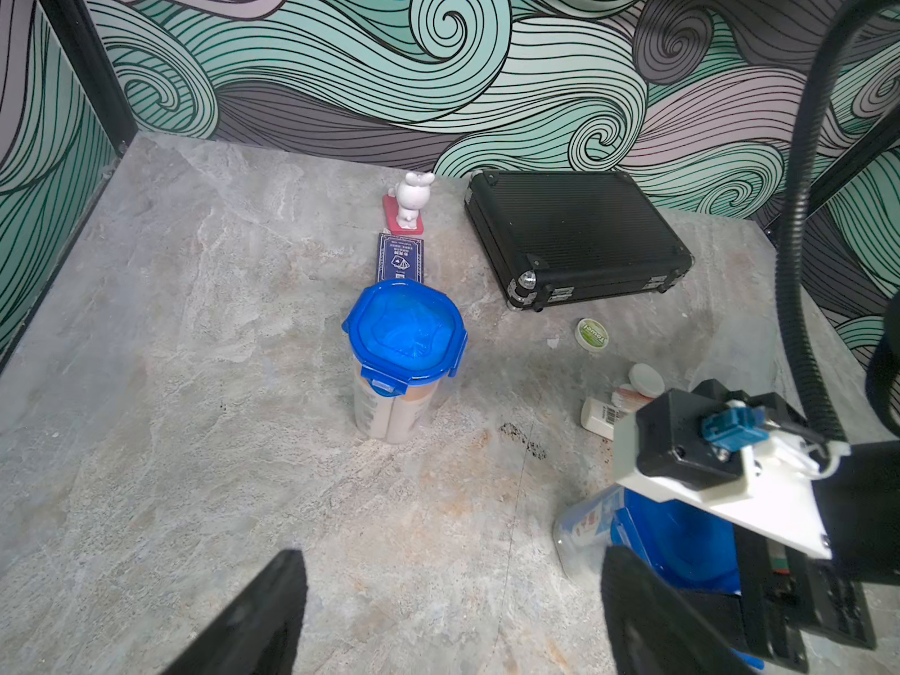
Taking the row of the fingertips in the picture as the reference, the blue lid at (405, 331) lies above it.
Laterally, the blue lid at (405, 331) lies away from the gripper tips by 3 centimeters to the left.
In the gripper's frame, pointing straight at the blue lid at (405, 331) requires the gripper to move down.
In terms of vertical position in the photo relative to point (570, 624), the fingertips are further up.
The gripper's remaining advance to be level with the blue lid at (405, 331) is 19 centimeters.
